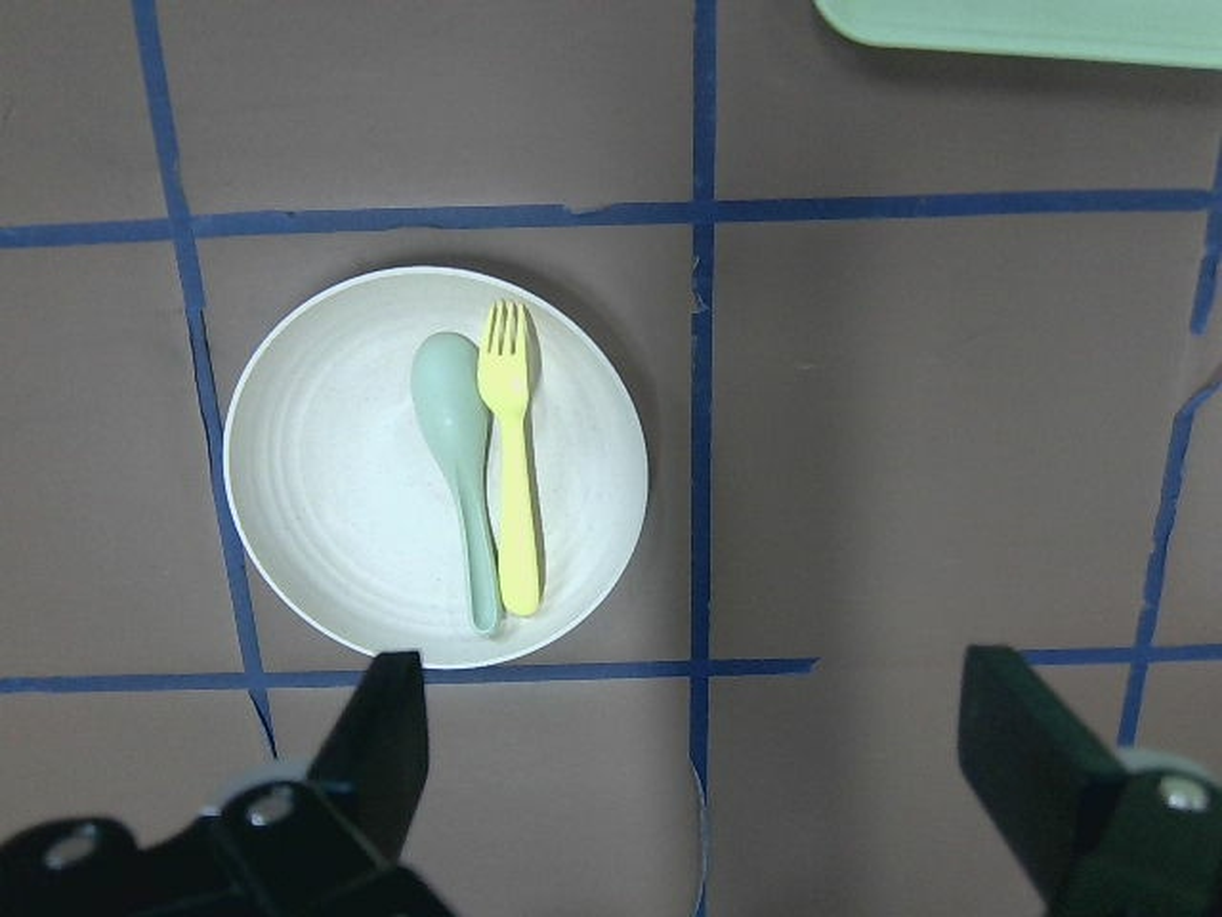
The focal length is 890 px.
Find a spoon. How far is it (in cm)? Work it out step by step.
Pixel: (455, 421)
Opposite edges: (436, 335), (496, 623)
Size in the image = sqrt((496 - 436)^2 + (623 - 335)^2) = 294 px
Real size ≈ 14.7 cm
Depth = focal length * real size / size in the image = 890 * 14.7 / 294 = 44.5 cm
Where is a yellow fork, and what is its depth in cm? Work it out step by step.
Pixel: (503, 373)
Opposite edges: (500, 302), (515, 611)
Size in the image = sqrt((515 - 500)^2 + (611 - 302)^2) = 309 px
Real size ≈ 15.4 cm
Depth = focal length * real size / size in the image = 890 * 15.4 / 309 = 44.4 cm
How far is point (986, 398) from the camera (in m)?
0.441
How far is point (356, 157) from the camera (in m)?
0.404
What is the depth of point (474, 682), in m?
0.488
